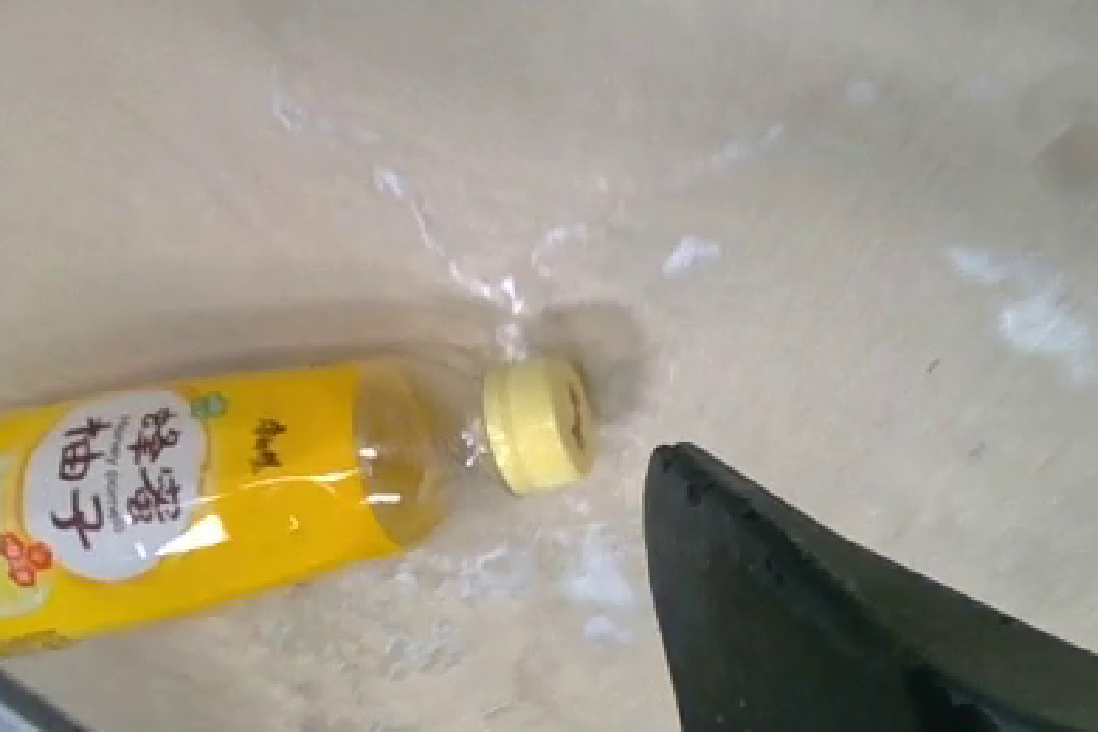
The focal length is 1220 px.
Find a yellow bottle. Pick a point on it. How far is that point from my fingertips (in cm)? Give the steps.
Where the fingertips would meet: at (314, 465), depth ≈ 14.8 cm
Yellow bottle: at (204, 488), depth ≈ 28.5 cm
Ahead = object depth - fingertip depth = 28.5 - 14.8 = 13.7 cm
Right of the fingertips ≈ -3.3 cm
Down from the fingertips ≈ 2.8 cm
Total distance = √(ahead² + right² + down²) = √(13.7² + (-3.3)² + 2.8²) = 14.4 cm
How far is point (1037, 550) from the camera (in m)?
0.261
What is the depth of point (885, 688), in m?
0.080
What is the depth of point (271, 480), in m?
0.280
